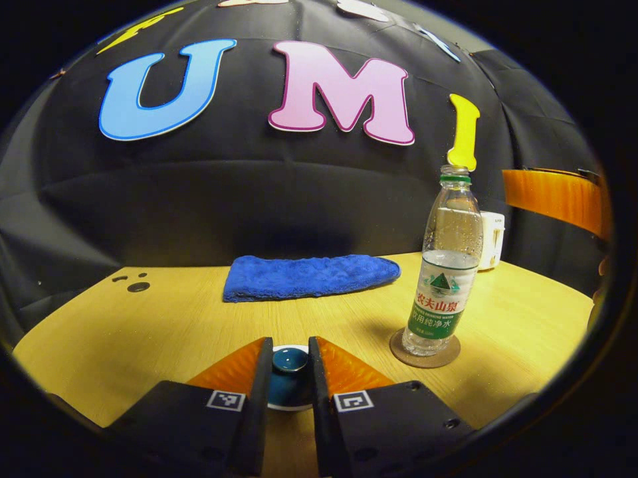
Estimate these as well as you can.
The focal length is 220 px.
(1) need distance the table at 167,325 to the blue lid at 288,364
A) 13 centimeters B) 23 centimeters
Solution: B
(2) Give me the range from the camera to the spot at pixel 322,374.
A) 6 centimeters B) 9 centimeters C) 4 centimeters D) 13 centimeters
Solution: B
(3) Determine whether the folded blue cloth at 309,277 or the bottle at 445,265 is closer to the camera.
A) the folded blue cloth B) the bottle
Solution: B
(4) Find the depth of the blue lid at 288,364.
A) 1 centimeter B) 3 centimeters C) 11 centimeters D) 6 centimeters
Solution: C
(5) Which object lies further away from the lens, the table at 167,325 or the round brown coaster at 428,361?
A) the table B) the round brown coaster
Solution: A
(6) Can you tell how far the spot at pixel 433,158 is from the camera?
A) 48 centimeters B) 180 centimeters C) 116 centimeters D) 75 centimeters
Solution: A
